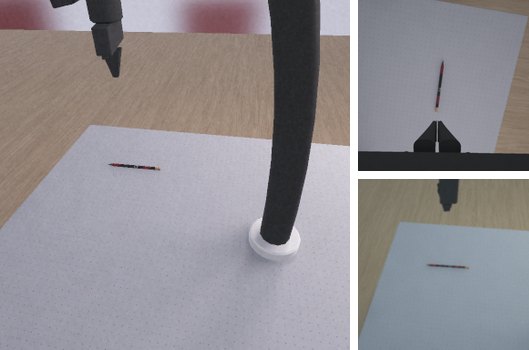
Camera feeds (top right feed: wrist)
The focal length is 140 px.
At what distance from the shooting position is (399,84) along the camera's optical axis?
0.363 metres

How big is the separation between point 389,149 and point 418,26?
13.79 inches

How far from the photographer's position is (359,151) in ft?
0.235

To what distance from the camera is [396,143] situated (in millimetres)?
391

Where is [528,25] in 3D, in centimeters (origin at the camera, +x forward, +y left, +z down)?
(113.8, -67.2, -47.2)

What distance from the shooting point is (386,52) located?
0.347m

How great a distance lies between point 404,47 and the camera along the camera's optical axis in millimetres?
348

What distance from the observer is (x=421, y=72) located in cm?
36.1

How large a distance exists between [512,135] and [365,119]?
1.298 metres

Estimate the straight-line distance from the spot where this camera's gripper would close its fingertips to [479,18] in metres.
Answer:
0.311

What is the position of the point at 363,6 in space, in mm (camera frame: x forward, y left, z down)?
(326, 194, -192)

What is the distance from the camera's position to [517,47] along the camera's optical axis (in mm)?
366

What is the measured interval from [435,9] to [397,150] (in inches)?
15.54

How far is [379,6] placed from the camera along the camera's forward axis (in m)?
0.328

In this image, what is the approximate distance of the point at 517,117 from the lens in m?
1.266

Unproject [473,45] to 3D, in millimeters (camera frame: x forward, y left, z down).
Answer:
(358, -76, -102)

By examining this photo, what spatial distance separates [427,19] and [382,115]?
0.279 metres

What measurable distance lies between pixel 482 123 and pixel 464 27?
26.0 cm

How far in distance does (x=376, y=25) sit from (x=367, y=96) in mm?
183
